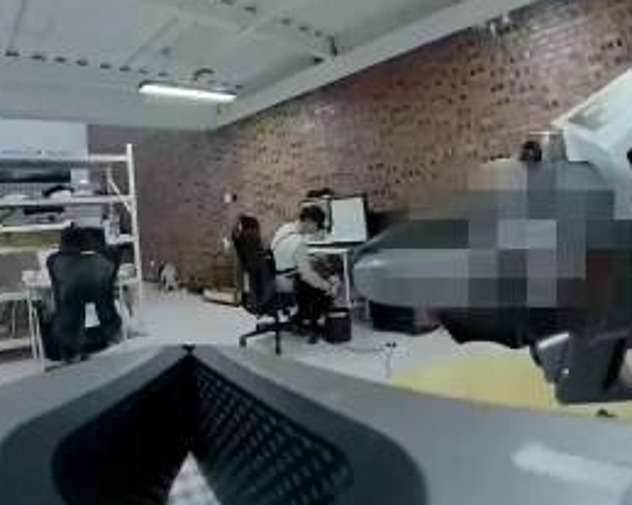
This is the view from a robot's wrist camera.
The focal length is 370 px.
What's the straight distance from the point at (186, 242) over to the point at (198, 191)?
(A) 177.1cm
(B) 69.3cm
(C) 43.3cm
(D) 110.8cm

(B) 69.3cm

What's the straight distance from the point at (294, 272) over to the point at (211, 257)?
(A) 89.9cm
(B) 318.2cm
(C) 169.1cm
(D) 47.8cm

(C) 169.1cm

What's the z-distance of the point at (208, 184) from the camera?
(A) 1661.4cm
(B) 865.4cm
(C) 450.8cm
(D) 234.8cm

(C) 450.8cm

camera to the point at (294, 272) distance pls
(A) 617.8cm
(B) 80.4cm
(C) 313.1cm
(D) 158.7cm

(C) 313.1cm

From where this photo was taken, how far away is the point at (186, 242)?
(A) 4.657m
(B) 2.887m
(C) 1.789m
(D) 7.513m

(A) 4.657m

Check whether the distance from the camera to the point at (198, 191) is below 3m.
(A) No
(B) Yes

(A) No

